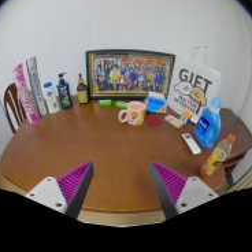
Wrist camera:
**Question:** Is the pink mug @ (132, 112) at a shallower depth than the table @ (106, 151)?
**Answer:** no

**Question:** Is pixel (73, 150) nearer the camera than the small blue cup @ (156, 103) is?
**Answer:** yes

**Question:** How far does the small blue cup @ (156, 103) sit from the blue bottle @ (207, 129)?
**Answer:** 355 mm

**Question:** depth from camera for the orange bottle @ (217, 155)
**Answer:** 333 mm

